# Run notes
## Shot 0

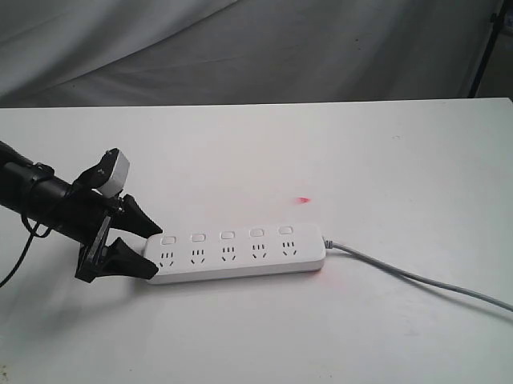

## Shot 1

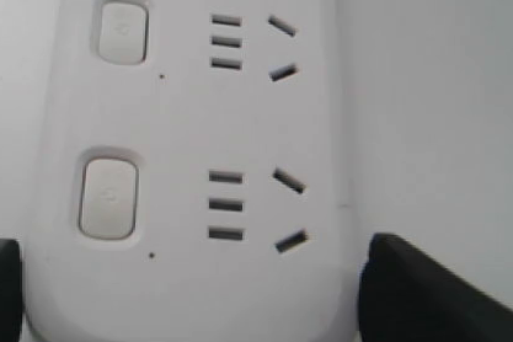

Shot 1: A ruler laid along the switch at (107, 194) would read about 1.6 cm.
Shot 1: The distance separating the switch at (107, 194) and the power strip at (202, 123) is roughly 2.5 cm.
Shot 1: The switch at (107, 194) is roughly 1.0 cm across.
